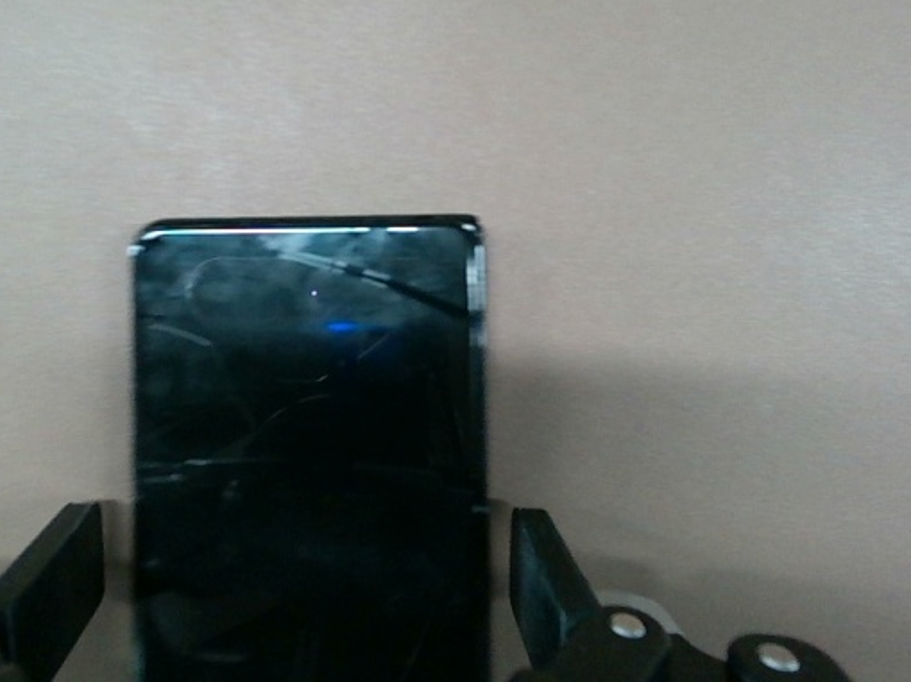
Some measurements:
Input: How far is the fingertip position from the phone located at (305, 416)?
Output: Close to 3.6 cm.
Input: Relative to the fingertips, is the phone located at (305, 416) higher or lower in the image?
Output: In the image, the phone located at (305, 416) appears higher than the fingertips.
